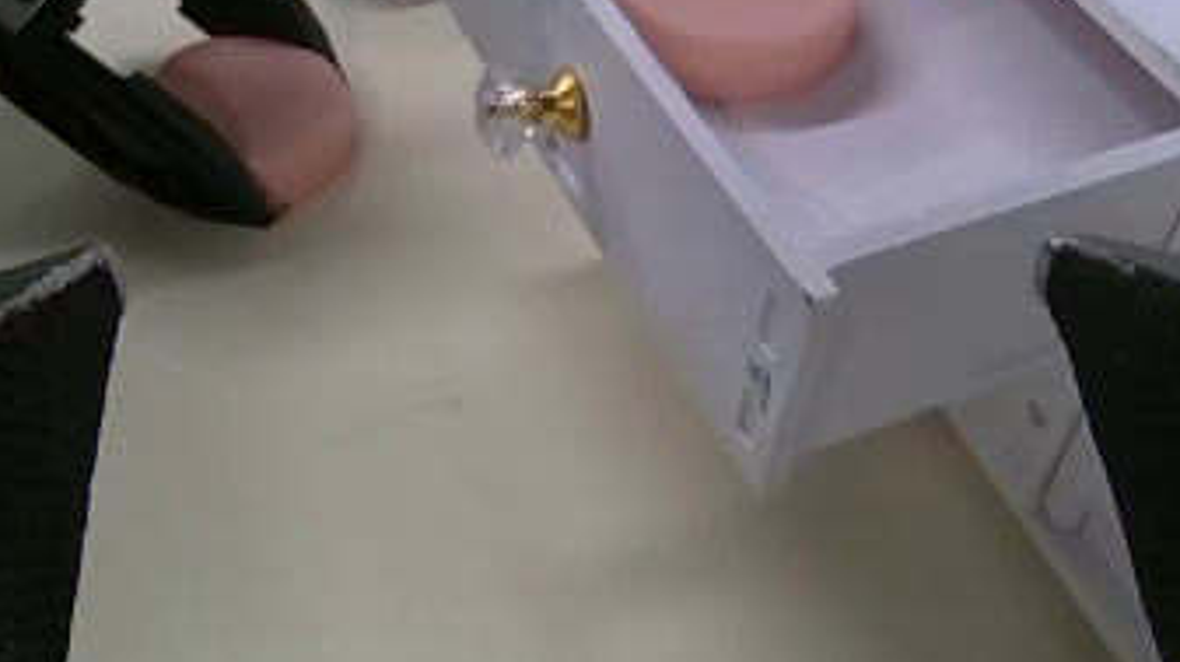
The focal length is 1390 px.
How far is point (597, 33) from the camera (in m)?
0.233
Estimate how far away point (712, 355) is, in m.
0.216
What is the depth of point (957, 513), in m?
0.292
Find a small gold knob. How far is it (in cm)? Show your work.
Position in the image: (519, 113)
Edge pixels: (481, 119), (585, 106)
Span in the image = √((585 - 481)² + (119 - 106)²) = 105 px
True span ≈ 1.9 cm
Distance from the camera = focal length × true span / span in the image = 1390 × 1.9 / 105 = 25.2 cm
